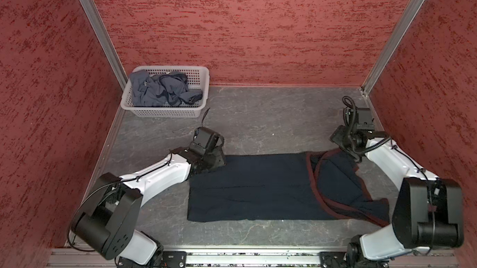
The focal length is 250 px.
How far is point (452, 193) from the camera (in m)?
0.454
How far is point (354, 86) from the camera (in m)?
1.277
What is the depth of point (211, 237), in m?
0.807
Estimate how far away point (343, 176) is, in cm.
93.0
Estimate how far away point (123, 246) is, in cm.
46.7
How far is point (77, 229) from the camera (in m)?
0.450
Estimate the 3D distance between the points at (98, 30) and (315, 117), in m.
0.981
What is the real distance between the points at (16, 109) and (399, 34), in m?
1.323
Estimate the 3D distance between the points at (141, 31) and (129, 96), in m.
0.279
